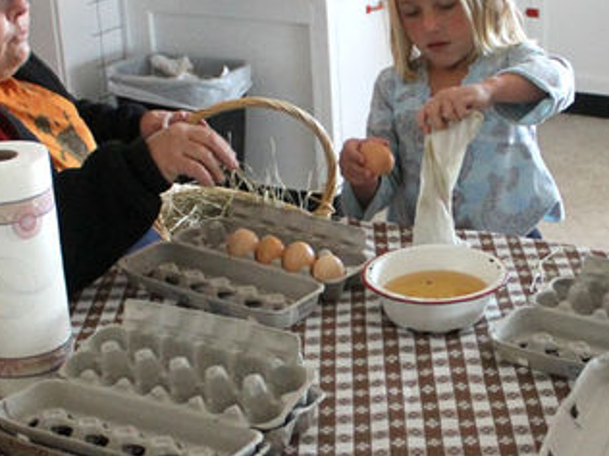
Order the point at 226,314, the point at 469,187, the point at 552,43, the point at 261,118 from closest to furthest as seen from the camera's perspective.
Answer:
1. the point at 226,314
2. the point at 469,187
3. the point at 261,118
4. the point at 552,43

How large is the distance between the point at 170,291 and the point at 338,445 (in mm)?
427

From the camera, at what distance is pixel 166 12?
3849 mm

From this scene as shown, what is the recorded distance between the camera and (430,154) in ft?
5.96

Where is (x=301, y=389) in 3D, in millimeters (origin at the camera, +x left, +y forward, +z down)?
(3, 1356, 182)

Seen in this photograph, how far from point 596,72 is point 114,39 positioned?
195 cm

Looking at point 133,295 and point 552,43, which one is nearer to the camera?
point 133,295

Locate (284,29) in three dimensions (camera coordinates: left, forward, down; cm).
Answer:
(6, 370, -61)

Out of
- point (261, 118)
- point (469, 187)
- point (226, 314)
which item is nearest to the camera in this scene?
point (226, 314)

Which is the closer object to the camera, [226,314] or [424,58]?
[226,314]

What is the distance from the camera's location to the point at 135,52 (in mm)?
3944

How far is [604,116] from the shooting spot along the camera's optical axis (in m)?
4.82

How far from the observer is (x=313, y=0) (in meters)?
3.59

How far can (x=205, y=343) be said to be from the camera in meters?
1.47

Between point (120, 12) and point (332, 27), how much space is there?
2.41 ft

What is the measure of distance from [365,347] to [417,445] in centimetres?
24

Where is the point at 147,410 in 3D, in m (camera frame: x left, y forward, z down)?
(0.17, 1.35, 0.20)

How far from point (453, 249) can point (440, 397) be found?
31cm

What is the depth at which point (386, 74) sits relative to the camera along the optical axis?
228cm

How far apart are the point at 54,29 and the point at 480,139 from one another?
1.89 m

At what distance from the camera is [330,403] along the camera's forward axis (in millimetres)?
1436

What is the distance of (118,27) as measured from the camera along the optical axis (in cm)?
390

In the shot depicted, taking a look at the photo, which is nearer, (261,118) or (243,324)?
(243,324)
